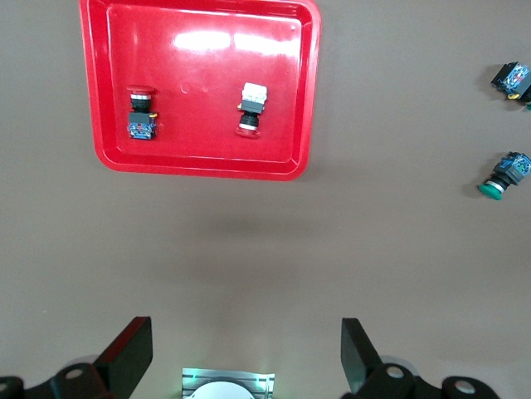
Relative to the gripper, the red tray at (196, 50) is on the left.
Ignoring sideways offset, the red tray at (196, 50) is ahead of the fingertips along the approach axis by 0.340 metres.
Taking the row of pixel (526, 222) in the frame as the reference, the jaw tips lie below it.
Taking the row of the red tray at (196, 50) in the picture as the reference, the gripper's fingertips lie below it.
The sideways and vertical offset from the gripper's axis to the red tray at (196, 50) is 0.098 metres left and 0.262 metres up.
